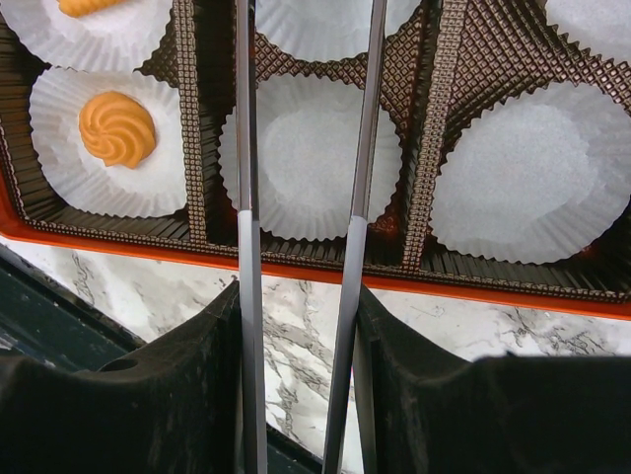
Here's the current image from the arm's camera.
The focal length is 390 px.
> Seen from the reverse side of a transparent slide of this photo, which side of the orange swirl at pixel 117,129 is the empty cup at pixel 311,158 on: right or left?
left
> From the camera's view, would pushing the orange swirl at pixel 117,129 on its right side make it slide toward the empty cup at pixel 311,158?
no
